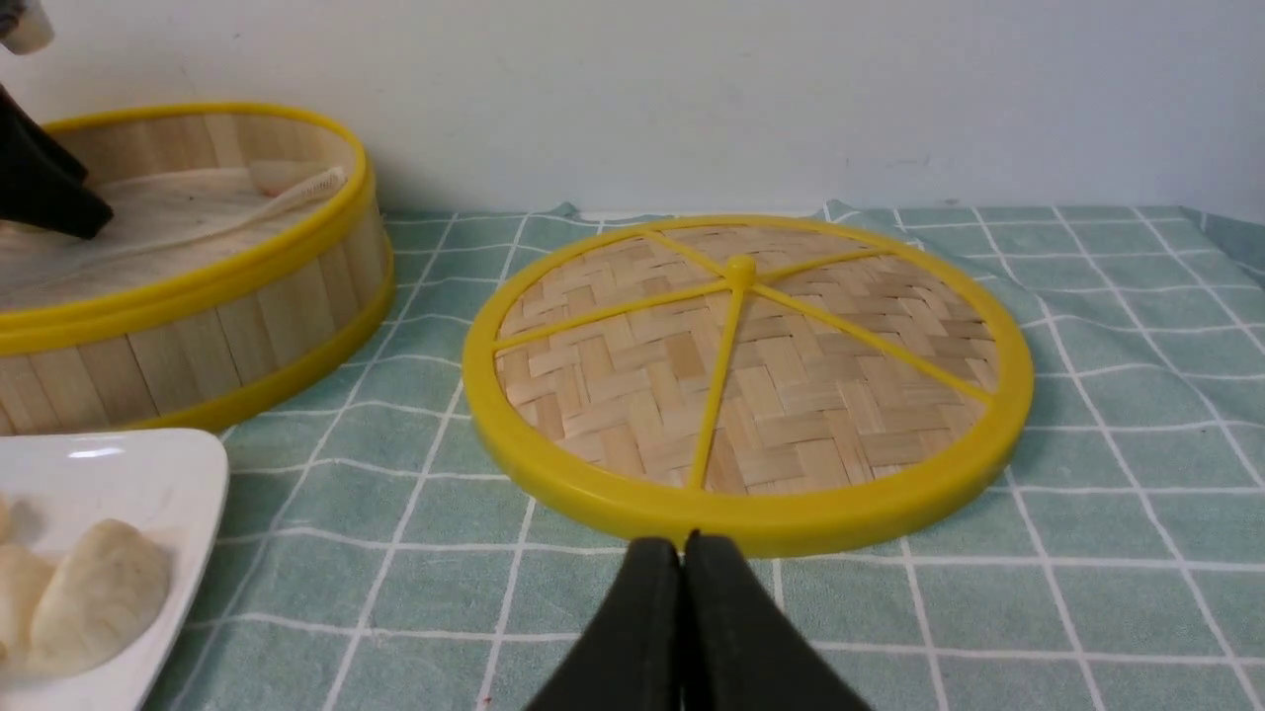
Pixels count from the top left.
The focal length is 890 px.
Input: To tow the pale green crescent dumpling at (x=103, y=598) over to the woven bamboo disc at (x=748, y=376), which way should the robot drag it, left or right?
Output: right
Input: If the image were rotated 90 degrees counterclockwise, would the pale green crescent dumpling be below or above the woven bamboo disc?
Output: below
